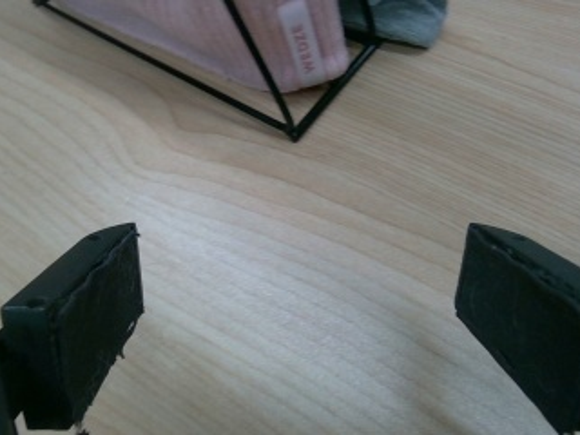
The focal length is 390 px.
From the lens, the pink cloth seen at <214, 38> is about 16cm away.
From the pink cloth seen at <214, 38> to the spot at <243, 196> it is 6cm.
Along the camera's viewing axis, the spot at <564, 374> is 7cm out.
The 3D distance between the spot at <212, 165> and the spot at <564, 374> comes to 13cm.
